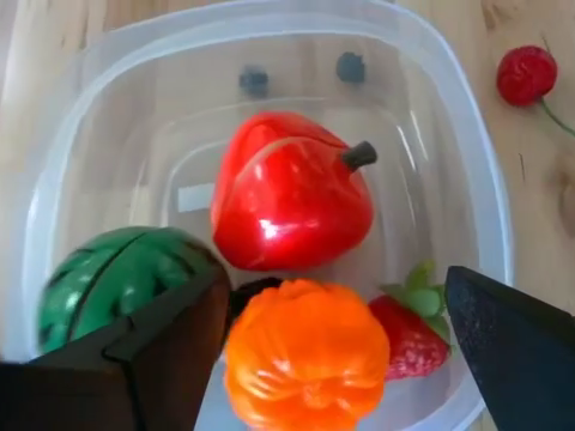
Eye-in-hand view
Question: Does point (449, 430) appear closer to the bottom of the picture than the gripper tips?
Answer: Yes.

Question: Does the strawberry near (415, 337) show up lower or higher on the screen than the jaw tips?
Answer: Lower.

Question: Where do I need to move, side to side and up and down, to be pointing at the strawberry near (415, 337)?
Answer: Right by 2.6 cm, down by 2.7 cm.

